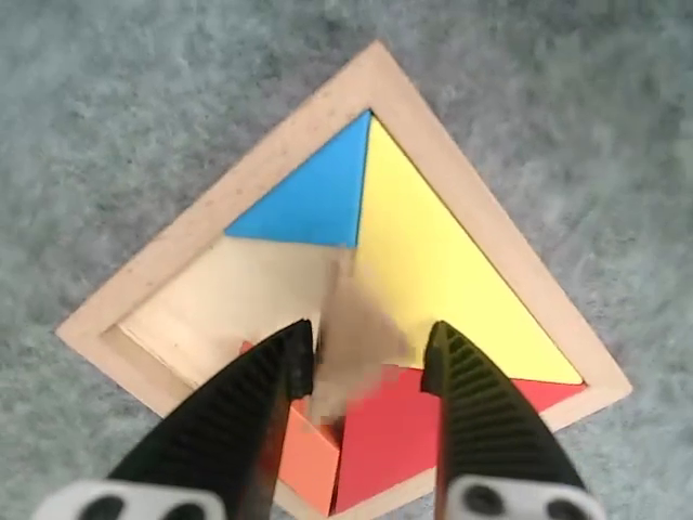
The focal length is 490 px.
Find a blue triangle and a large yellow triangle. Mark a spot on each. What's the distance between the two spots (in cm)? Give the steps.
Blue triangle: pixel (314, 206), depth ≈ 11.9 cm
Large yellow triangle: pixel (419, 262), depth ≈ 12.5 cm
Gap across the image ≈ 3.0 cm
Depth gap = 12.5 - 11.9 = 0.6 cm
Total distance = sqrt(gap across the image^2 + depth gap^2) = sqrt(3.0^2 + 0.6^2) = 3.1 cm
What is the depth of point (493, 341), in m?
0.137
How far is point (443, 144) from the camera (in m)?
0.111
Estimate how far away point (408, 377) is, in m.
0.142
